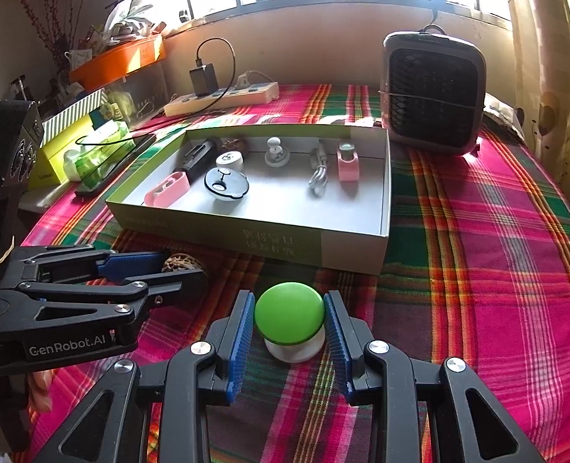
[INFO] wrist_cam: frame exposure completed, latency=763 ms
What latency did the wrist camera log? The wrist camera logged a latency of 763 ms.
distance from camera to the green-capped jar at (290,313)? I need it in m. 0.116
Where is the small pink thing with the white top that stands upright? Inside the open box
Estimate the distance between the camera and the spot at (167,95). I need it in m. 0.620
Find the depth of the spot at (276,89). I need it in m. 0.463
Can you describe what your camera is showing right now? A gripper's blue-padded fingers are around a small white object with a round green top, on a table with a bright plaid cloth, with an open box of small items behind it.
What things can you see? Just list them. Gripper fingers, green-topped object, open box of small items, power strip, black adapter, dark heater-like device, orange container, plaid cloth, curtain
